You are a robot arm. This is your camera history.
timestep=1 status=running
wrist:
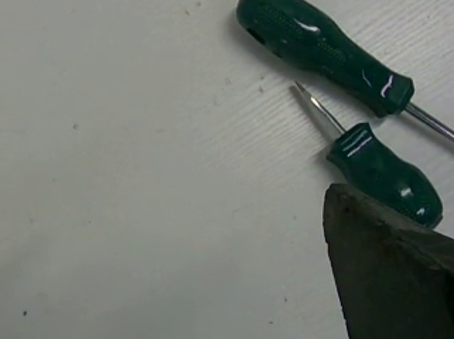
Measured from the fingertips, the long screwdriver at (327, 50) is 0.153 meters away.
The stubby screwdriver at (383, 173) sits 0.151 meters from the gripper's fingertips.
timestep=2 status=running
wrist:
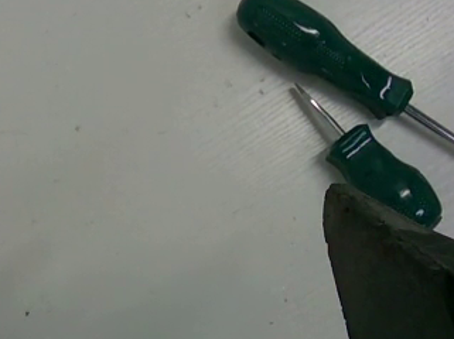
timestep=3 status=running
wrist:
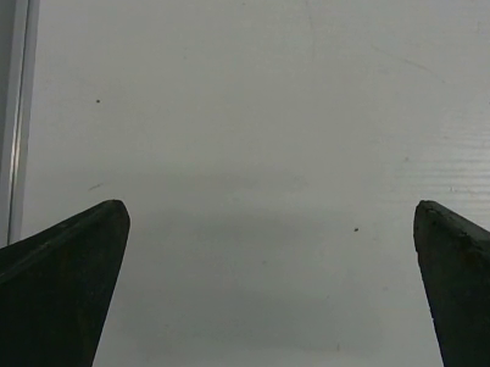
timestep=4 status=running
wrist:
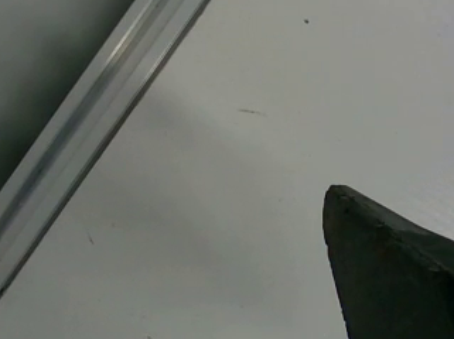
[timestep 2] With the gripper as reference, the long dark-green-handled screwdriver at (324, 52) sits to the right.
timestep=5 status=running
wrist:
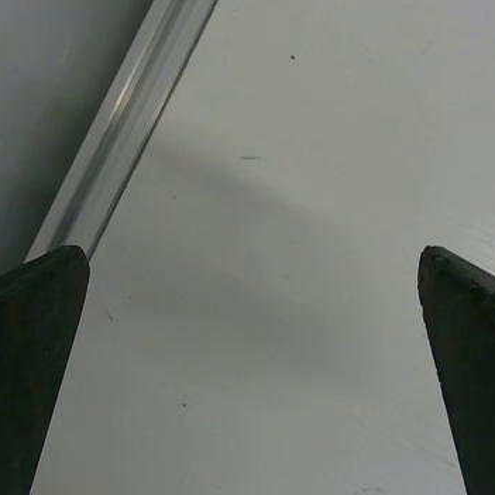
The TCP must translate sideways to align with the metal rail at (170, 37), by 0.048 meters left.
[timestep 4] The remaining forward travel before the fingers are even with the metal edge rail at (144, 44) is 0.154 meters.
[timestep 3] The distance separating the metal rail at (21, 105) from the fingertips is 0.242 meters.
